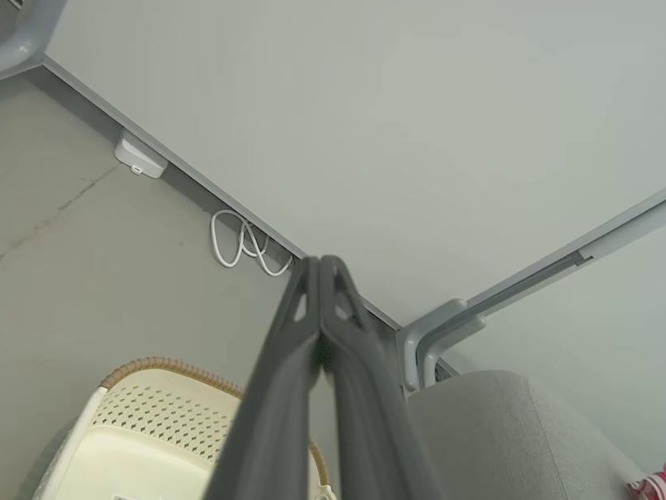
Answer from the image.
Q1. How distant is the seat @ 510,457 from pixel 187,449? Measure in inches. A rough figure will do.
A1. 17 in

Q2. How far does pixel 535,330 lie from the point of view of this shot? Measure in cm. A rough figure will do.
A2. 95 cm

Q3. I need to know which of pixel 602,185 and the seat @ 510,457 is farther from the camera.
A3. pixel 602,185

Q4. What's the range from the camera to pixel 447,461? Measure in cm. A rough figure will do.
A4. 60 cm

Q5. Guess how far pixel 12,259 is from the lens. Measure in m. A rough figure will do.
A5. 0.51 m

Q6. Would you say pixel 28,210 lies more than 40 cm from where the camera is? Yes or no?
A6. yes

